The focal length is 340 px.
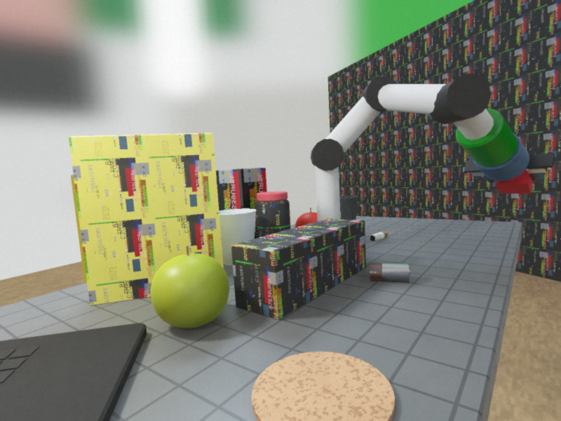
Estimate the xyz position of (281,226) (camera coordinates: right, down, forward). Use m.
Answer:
(0.002, 0.030, 0.636)

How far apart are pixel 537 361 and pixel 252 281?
1.988 meters

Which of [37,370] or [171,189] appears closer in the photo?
[37,370]

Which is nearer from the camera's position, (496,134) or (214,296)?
(214,296)

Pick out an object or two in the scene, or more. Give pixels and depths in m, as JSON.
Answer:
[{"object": "cup", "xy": [235, 229], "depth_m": 0.563}, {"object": "box", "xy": [143, 208], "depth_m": 0.434}, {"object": "jar", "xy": [272, 212], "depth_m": 0.629}, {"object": "battery", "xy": [389, 271], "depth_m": 0.442}]

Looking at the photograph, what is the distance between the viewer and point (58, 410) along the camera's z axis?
0.216m

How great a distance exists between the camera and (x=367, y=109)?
57.1cm

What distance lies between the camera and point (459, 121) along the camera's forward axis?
463 mm

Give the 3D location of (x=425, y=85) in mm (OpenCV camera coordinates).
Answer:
(209, -180, 486)

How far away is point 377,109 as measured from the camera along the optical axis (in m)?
0.567

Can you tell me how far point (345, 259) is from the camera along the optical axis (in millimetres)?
468

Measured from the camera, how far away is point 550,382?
153.0 cm

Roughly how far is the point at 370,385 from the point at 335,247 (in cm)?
22.3

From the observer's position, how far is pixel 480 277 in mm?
451

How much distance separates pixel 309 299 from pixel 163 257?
0.199 meters

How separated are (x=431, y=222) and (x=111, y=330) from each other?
2.633ft

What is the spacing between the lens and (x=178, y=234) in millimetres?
448

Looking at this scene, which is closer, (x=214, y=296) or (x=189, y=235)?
(x=214, y=296)
